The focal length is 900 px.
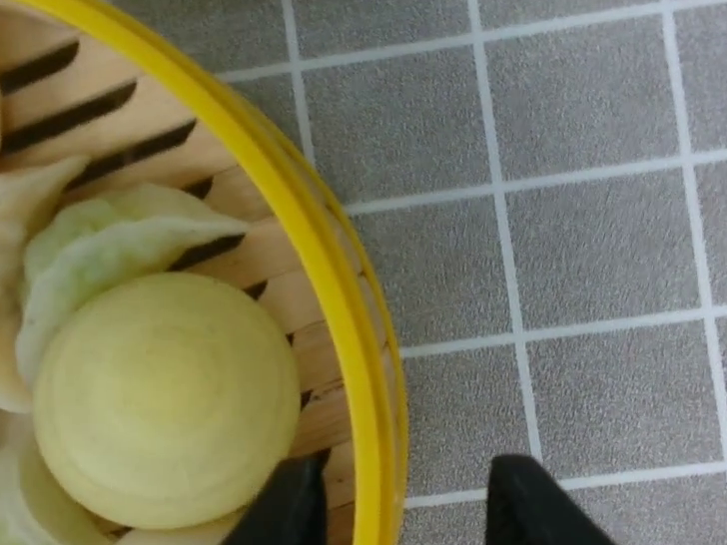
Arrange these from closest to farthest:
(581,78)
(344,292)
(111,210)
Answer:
(344,292) → (111,210) → (581,78)

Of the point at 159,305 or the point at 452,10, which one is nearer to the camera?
the point at 159,305

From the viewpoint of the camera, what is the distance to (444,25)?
221 millimetres

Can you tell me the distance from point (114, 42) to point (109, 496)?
8.6 centimetres

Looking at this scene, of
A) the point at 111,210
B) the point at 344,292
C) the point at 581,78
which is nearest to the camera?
the point at 344,292

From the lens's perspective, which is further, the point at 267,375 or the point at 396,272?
the point at 396,272

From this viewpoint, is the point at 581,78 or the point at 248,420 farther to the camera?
the point at 581,78

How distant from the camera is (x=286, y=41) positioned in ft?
0.738

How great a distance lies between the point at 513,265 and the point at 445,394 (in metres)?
0.036

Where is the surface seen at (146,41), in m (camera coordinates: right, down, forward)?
(-0.040, -0.043, 0.170)

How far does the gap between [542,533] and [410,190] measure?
5.47 inches

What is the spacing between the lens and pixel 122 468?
0.559 ft

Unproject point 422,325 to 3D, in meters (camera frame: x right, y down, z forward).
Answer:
(0.015, 0.013, 0.224)

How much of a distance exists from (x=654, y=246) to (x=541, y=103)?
0.144 ft

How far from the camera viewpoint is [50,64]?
0.205 meters

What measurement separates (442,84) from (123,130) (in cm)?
7.6

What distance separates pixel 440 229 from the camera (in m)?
0.223

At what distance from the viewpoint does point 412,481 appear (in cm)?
22.5

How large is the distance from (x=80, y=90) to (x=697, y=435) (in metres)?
0.164

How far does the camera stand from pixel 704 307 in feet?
0.711

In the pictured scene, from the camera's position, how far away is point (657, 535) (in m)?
0.220

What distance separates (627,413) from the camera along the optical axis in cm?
21.9

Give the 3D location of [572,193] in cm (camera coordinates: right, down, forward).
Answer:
(5.1, -1.9, 21.9)
